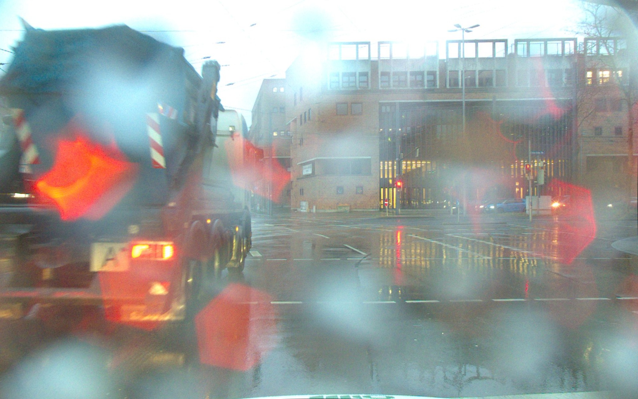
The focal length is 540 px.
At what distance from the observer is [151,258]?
17.0 feet

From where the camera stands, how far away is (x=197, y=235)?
6481mm

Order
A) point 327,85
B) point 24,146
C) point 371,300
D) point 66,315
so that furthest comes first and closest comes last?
point 327,85
point 371,300
point 24,146
point 66,315

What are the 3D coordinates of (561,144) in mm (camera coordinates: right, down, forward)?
(28715, -5950, 64934)

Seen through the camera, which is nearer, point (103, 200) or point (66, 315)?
point (66, 315)

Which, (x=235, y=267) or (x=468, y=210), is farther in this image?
(x=468, y=210)

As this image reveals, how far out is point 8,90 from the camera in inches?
227

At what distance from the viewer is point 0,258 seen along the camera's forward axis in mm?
5405

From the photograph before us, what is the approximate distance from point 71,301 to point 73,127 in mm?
1934

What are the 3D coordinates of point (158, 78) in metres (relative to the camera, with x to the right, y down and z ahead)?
(-1.83, -1.23, 5.92)

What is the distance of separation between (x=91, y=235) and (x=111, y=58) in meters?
1.85

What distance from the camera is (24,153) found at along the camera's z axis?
20.0 feet

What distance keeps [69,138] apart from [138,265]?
5.97ft

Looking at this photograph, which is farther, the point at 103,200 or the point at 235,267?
the point at 235,267

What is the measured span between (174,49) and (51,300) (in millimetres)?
2910

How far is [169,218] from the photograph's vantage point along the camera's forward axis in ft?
20.1

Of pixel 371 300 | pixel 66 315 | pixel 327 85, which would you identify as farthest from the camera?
pixel 327 85

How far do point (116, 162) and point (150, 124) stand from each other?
61cm

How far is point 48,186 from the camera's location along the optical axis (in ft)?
20.7

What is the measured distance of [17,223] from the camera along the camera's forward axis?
602cm

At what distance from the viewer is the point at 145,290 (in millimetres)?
5044

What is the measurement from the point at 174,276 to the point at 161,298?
23 cm

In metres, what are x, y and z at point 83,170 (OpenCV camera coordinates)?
(-2.79, -0.29, 6.21)
